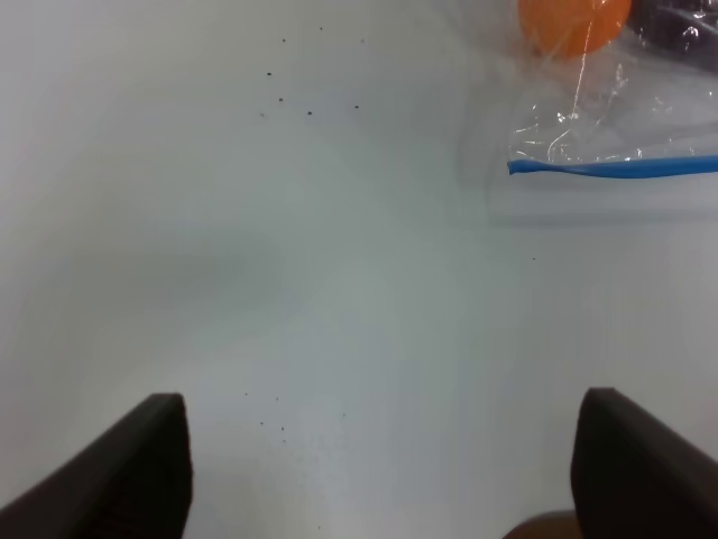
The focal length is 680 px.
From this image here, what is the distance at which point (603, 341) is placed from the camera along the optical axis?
375 millimetres

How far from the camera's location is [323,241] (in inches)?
16.22

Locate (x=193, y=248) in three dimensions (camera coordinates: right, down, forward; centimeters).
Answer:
(-10.2, -1.5, 40.6)

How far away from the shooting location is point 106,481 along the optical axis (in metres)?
0.093

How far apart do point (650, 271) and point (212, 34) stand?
0.366 m

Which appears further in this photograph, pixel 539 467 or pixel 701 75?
pixel 701 75

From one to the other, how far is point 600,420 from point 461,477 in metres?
0.220

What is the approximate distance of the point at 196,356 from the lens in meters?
0.361

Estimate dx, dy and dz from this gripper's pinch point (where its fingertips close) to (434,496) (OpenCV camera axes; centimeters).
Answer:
(2.9, 7.4, 19.6)

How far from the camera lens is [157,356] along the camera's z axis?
14.20 inches

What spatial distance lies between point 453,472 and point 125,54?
391mm

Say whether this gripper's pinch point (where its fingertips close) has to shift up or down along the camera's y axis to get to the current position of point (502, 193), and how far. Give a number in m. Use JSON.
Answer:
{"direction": "up", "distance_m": 0.082}

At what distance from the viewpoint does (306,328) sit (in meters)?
0.374

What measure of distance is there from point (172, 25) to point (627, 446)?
0.523m

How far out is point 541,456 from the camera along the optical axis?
334mm

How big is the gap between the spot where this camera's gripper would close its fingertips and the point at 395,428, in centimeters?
22.2

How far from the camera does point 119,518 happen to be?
98 mm

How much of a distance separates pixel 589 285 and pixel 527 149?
11.6cm

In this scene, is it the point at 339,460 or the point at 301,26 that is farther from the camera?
the point at 301,26

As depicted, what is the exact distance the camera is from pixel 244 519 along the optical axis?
1.023 feet

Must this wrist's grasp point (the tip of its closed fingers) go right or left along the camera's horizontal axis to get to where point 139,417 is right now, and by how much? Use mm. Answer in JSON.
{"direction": "left", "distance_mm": 39}

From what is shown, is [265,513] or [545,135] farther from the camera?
[545,135]

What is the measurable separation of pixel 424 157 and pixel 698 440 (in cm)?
23.6

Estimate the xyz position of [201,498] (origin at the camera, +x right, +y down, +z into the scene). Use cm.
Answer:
(-7.6, 10.4, 31.7)

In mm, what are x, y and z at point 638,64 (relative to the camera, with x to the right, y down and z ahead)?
(206, -157, 518)
